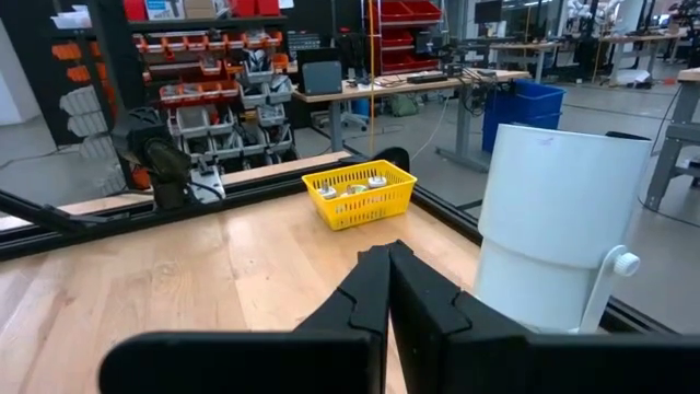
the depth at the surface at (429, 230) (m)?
Estimated at 0.521 m.

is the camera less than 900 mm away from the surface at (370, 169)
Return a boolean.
True

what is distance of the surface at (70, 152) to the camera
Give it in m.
Somewhere near 3.539 m.

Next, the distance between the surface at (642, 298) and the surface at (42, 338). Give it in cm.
The distance is about 194.6 cm.

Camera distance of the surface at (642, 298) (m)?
Roughly 1.495 m from the viewpoint.

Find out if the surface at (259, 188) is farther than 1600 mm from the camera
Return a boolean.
False

